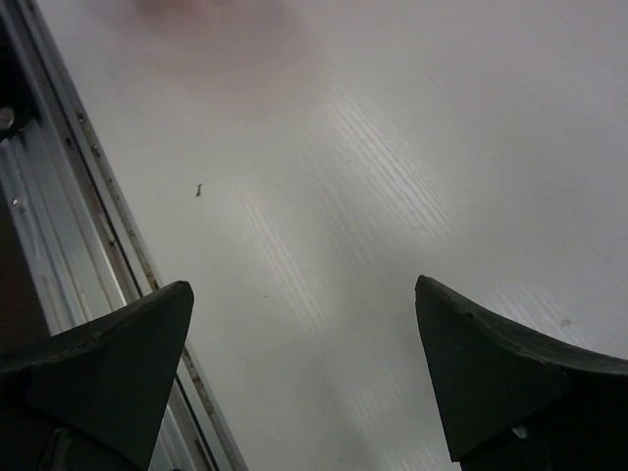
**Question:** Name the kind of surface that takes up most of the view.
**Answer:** A smooth, off-white flat surface

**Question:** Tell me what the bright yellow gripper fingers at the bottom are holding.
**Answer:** The gripper fingers are black or dark grey rather than bright yellow, and nothing is visible between them but the pale surface.

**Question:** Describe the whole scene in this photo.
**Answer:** A pale, smooth surface with faint streaks and a few small specks fills most of the view. Silvery grooved metal runs diagonally along the left side, and two dark gripper fingers reach in from the bottom corners. A blurry pinkish patch shows near the top left.

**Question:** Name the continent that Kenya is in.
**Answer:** Africa

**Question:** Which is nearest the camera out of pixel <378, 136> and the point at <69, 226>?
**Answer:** Pixel <378, 136>

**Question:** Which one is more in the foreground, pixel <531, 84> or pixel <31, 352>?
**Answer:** Pixel <31, 352>

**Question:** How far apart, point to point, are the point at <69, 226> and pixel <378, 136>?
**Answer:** About 31.5 centimetres

